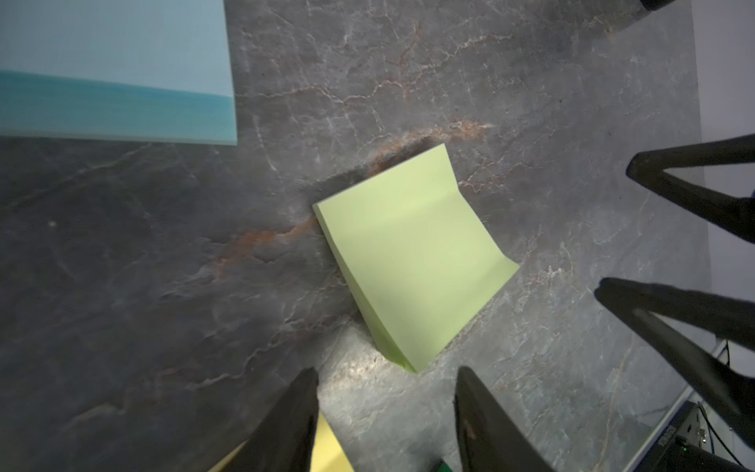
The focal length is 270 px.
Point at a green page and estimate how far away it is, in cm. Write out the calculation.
Position in the image: (423, 264)
Edges: (383, 172), (459, 330)
Size in pixels = √((459 − 383)² + (330 − 172)²) = 175 px
True size ≈ 8.9 cm
Distance = focal length × true size / size in pixels = 270 × 8.9 / 175 = 13.7 cm
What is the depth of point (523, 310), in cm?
18.7
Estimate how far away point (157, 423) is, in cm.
9.1
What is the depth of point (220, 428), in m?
0.099
